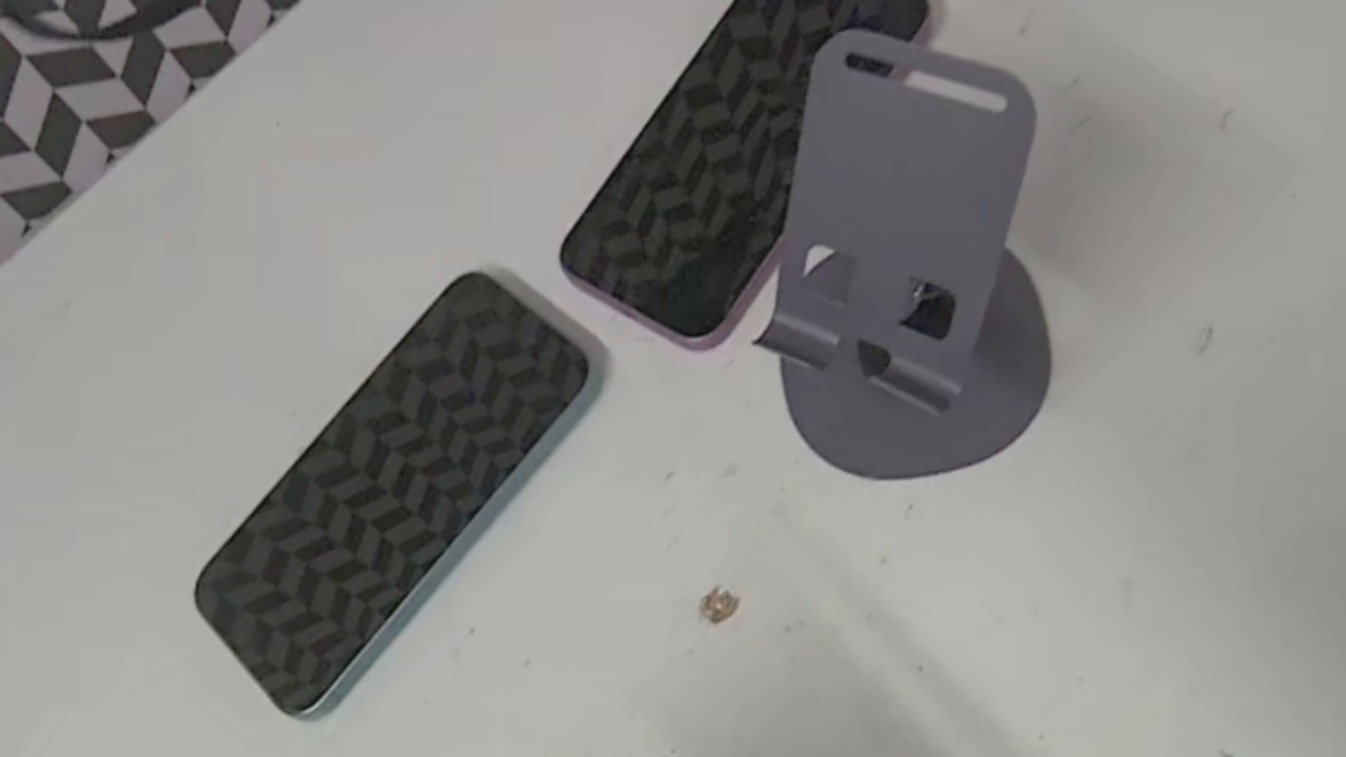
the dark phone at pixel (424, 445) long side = 15.0 centimetres
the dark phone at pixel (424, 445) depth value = 43.1 centimetres
